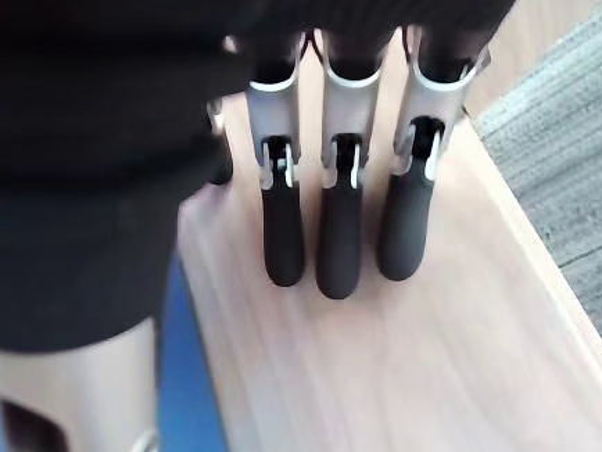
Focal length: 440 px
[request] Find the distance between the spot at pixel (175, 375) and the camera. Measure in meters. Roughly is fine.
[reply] 0.17 meters
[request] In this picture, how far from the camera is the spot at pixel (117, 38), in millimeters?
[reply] 47 millimeters
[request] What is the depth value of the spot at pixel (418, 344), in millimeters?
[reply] 143 millimeters
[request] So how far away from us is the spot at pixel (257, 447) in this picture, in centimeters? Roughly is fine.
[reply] 17 centimeters
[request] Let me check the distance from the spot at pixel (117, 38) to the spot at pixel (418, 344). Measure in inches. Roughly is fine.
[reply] 5 inches
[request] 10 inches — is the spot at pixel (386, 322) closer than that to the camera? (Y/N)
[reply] Y
